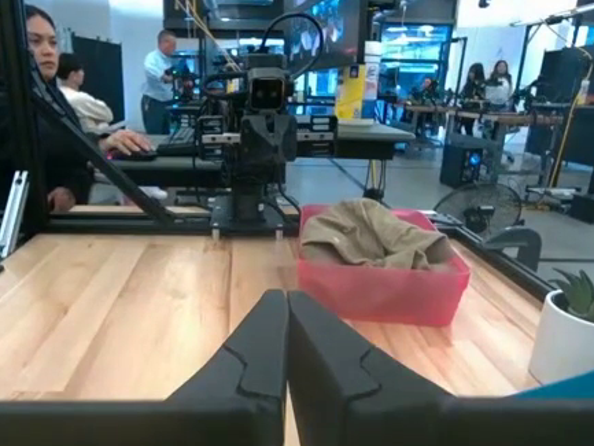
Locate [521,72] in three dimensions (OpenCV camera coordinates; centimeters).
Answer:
(232.0, -156.7, 495.1)

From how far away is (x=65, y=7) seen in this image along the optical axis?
4479mm

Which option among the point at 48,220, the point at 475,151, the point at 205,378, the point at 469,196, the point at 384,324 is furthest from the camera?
the point at 475,151

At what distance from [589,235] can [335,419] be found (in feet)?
13.894

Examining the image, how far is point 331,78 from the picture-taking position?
4.156ft

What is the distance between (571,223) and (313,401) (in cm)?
446.1

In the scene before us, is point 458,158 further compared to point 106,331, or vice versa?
point 458,158

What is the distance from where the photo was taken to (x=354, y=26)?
96.5 cm

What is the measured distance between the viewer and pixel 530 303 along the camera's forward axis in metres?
0.580

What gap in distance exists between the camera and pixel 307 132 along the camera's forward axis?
1.966 feet

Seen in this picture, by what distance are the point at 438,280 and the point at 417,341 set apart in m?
0.066

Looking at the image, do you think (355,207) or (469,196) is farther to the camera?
(469,196)

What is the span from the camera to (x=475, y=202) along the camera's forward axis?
2935 mm

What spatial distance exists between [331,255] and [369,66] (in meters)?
0.809

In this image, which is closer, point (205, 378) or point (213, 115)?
point (205, 378)

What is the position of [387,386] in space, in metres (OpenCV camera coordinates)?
(0.012, 0.023, 0.064)

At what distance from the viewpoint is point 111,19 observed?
4652 millimetres

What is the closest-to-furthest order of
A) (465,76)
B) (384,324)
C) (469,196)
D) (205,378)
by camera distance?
(205,378)
(384,324)
(469,196)
(465,76)

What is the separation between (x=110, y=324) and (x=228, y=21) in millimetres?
4913

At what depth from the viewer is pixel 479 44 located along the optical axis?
16.687 feet

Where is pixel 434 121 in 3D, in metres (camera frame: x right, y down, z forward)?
(1.547, -1.156, 5.332)

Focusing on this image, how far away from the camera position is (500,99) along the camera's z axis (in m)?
4.772

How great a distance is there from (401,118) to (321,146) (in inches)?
200.38
